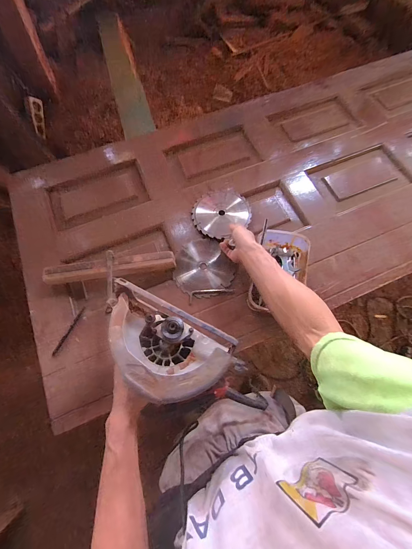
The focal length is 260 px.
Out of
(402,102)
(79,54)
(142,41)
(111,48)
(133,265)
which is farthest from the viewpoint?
(142,41)

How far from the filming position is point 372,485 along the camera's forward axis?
0.690ft

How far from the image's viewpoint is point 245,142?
838mm

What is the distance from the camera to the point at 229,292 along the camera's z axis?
65.8 centimetres

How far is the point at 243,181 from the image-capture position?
0.767 metres

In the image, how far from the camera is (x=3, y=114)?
1.031 meters

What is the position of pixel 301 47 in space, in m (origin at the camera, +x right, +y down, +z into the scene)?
(0.474, -1.125, 1.287)

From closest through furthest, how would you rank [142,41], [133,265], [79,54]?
[133,265]
[79,54]
[142,41]

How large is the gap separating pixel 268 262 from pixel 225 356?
21.5 cm

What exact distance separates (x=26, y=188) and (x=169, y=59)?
3.326 feet

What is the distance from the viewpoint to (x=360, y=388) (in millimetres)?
281

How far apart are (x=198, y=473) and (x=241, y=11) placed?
1.836 m

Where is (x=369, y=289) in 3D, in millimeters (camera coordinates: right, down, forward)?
(419, 39, 666)

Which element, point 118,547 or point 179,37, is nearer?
point 118,547

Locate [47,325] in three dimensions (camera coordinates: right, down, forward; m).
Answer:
(-0.383, 0.124, 0.631)

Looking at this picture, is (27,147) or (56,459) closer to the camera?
(27,147)

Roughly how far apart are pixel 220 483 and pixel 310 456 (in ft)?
0.489

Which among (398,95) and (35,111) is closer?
(398,95)

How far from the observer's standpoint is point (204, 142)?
82.3 centimetres

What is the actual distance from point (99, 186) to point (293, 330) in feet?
2.303

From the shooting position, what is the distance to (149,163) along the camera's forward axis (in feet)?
2.698

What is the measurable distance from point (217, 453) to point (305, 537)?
0.264 m

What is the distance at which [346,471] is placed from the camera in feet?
0.787
